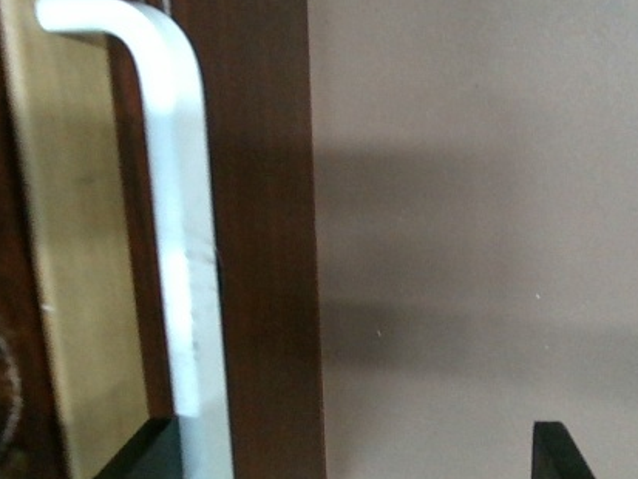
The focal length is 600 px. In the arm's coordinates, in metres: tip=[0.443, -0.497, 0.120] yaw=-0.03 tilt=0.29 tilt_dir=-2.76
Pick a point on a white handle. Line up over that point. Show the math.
White handle: at (158, 44)
Where the gripper would land: (445, 304)
Gap right in the image ≈ -0.030 m
Gap up in the image ≈ 0.107 m
Image right, in the arm's axes = (cos(yaw), sin(yaw)) = (cos(-0.03), sin(-0.03)) = (1.000, -0.030)
Image up, in the arm's axes = (-sin(yaw), cos(yaw)) = (0.030, 1.000)
Move = gap right × image right + gap up × image up = -0.030 × (1.000, -0.030) + 0.107 × (0.030, 1.000) = (-0.027, 0.108) m
Target = tip + move = (0.443, -0.497) + (-0.027, 0.108) = (0.416, -0.389) m
Distance to move = √((-0.027)² + 0.108²) = 0.111 m
Lined up before the move (within 0.02 m)? 0.111 ≥ 0.02, so no
